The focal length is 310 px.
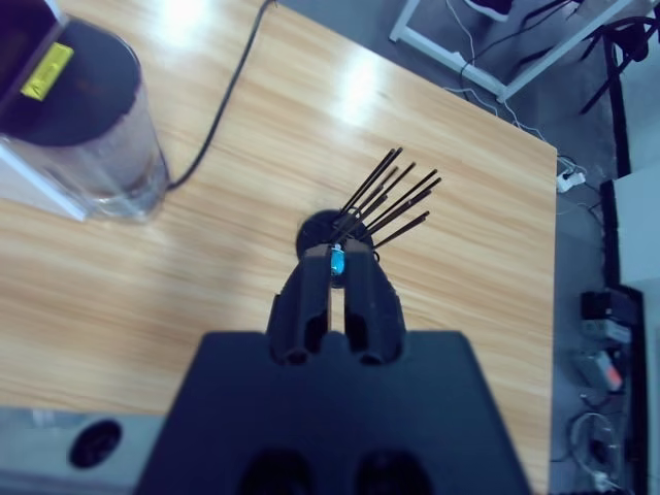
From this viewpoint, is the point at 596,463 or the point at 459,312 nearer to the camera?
the point at 459,312

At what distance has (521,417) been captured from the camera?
1.498 ft

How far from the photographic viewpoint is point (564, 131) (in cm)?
187.9

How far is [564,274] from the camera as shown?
1610 mm

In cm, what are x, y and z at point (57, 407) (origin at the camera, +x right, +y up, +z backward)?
(-27.6, -14.4, -29.2)

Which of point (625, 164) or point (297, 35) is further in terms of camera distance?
point (625, 164)

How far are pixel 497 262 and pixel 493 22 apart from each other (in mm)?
2177

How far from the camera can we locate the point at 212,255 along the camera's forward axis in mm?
370

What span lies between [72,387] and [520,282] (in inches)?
24.29

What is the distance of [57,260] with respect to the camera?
1.046ft

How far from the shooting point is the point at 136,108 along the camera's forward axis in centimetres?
22.1

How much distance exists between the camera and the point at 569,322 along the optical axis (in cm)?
155.1

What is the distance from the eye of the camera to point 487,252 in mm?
506

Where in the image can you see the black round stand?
(332, 235)

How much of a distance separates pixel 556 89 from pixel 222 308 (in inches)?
98.69

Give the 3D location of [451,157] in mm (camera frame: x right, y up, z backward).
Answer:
(194, 180, -526)

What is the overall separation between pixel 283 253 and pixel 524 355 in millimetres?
409

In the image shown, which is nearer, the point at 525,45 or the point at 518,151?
the point at 518,151
